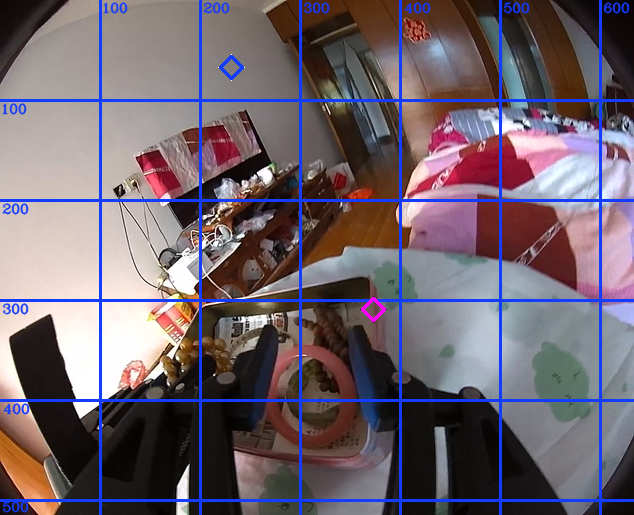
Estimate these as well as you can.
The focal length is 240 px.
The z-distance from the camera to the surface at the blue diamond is 61.2 in.
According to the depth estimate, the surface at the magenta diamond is 6.7 in from the camera.
